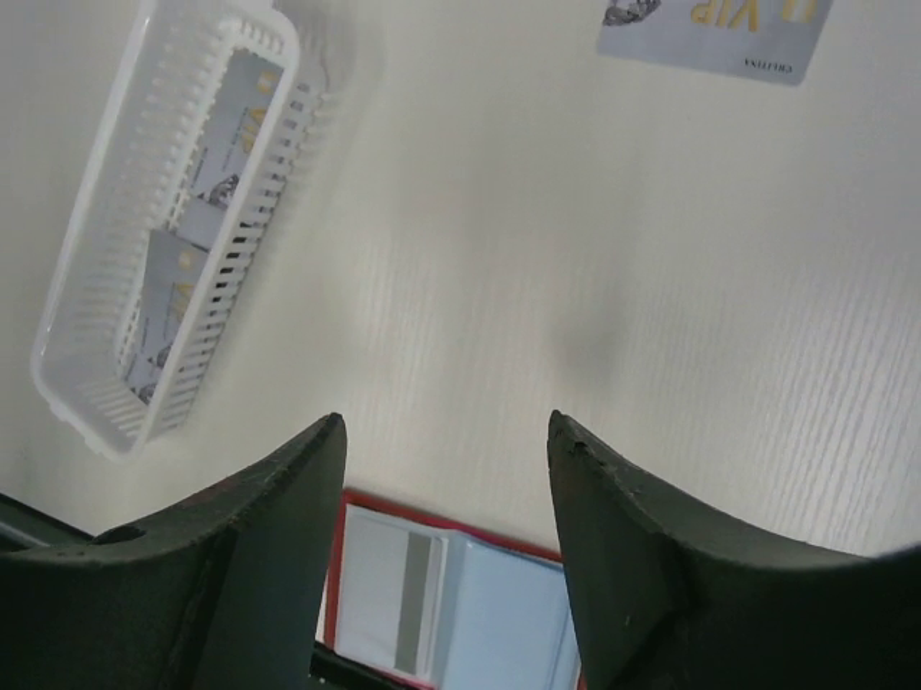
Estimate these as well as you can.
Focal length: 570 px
> Is the gripper's left side, from the camera's view, the side facing the grey credit card at (x=753, y=39)?
No
> If we cropped this photo down to only its right half, would the grey credit card at (x=753, y=39) still be in it?
Yes
